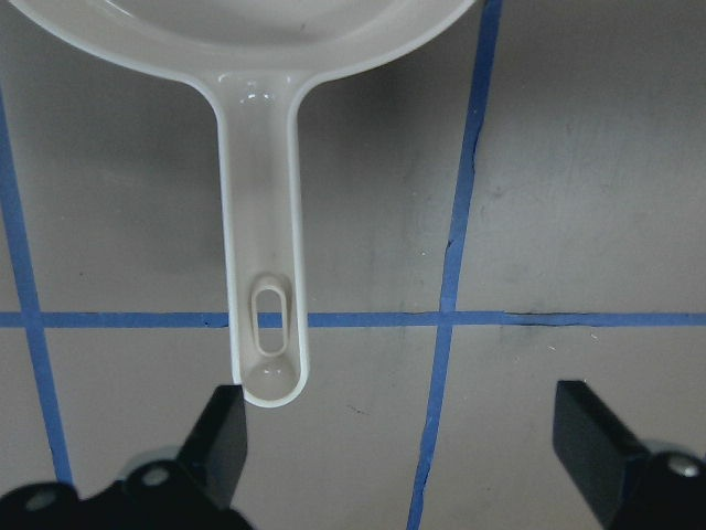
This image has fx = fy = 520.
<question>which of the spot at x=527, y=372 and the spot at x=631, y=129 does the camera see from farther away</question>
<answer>The spot at x=527, y=372.</answer>
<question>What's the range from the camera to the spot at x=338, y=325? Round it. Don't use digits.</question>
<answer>Thirty-one centimetres.</answer>
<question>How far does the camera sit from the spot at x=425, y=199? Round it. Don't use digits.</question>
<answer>Twenty-nine centimetres.</answer>
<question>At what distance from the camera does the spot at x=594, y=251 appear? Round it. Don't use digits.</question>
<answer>Thirty-two centimetres.</answer>
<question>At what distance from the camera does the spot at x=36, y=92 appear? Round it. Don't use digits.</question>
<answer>Twenty-four centimetres.</answer>
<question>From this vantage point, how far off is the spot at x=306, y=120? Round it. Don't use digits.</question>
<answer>Twenty-six centimetres.</answer>
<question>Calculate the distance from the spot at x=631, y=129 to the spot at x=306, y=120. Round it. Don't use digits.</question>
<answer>Eighteen centimetres.</answer>
